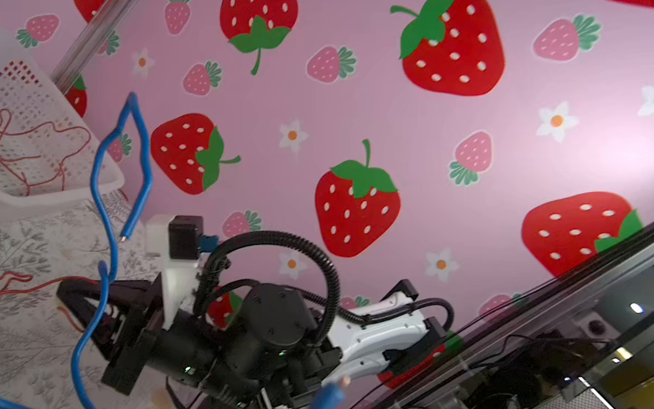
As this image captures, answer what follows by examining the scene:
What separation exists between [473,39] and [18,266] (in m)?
0.812

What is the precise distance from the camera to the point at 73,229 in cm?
58.8

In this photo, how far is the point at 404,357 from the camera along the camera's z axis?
0.548 m

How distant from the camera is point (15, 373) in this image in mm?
378

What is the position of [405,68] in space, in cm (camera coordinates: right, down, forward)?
(13.8, -23.6, 73.5)

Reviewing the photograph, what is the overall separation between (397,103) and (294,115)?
0.204 m

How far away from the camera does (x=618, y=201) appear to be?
2.373ft

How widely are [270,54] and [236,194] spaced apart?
28.5 cm

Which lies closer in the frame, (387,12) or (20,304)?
(20,304)

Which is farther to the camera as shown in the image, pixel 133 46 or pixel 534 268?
pixel 133 46

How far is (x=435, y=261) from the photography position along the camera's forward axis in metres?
0.767

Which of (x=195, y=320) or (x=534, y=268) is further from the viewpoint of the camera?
(x=534, y=268)

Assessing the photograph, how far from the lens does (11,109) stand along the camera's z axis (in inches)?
23.59

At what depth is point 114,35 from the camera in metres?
0.810

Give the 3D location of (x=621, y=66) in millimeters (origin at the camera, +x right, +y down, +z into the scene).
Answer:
(470, -210, 697)

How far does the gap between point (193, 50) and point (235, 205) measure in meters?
0.332

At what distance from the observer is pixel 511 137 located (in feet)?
2.384

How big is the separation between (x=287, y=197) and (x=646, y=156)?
2.034 feet

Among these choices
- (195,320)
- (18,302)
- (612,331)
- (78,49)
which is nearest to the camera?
(195,320)

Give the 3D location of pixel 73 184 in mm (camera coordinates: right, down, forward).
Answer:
(-463, -34, 612)

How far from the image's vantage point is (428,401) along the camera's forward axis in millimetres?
773

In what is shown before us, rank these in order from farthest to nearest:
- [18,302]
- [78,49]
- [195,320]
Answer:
[78,49] → [18,302] → [195,320]

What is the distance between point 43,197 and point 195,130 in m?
0.398
